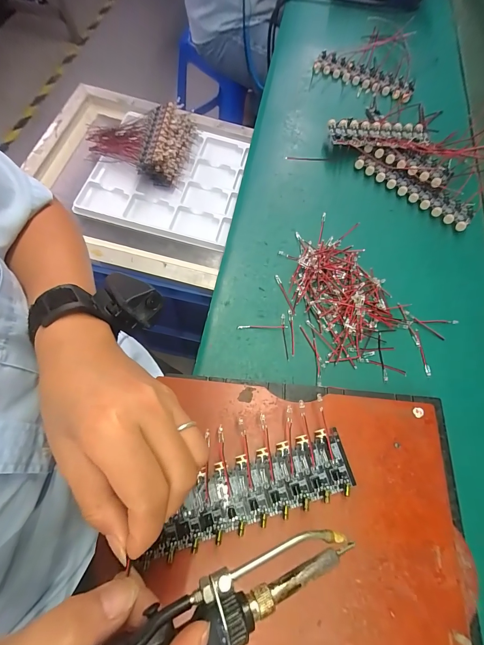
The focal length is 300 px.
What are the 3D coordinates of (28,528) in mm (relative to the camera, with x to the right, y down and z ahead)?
(-185, 179, 258)

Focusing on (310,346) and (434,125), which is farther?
(434,125)

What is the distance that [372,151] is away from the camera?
0.38 meters

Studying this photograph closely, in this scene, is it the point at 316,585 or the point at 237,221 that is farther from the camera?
the point at 237,221

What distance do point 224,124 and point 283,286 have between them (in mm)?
526

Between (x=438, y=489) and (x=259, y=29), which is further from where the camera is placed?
(x=259, y=29)

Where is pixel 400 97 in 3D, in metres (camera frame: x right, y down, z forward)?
(0.232, -0.330, 0.436)

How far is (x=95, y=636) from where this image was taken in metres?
0.13

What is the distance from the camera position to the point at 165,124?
0.58m

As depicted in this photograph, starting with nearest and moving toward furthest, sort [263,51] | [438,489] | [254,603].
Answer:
[254,603], [438,489], [263,51]

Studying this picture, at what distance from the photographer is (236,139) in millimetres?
648

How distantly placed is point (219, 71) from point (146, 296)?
105.1 centimetres

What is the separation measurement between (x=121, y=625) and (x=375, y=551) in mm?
164

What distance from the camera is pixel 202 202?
1.910 ft

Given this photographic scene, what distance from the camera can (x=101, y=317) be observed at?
0.750 ft

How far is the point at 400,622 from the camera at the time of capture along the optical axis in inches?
7.50

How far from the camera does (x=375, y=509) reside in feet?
0.70

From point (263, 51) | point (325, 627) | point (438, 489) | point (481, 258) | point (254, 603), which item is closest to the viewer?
point (254, 603)

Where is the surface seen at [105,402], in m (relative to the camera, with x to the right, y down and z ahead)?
(-0.069, 0.040, 0.150)

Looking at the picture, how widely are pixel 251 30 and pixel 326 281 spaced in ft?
3.04

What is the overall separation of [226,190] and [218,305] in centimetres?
38.5

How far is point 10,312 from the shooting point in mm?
207

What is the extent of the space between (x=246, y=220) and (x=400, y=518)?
31.5cm
